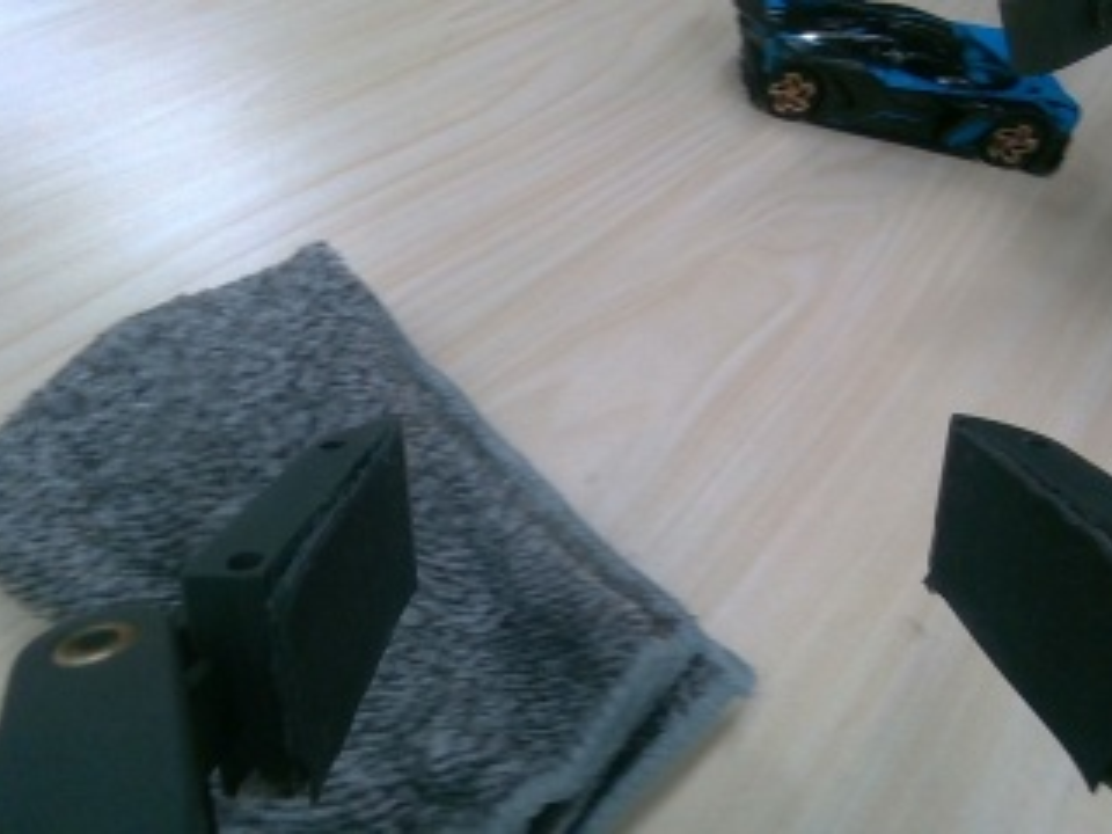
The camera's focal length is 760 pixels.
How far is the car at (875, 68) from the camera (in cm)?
29.7
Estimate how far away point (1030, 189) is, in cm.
30.3
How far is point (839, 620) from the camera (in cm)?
18.2
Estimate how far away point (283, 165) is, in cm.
25.3
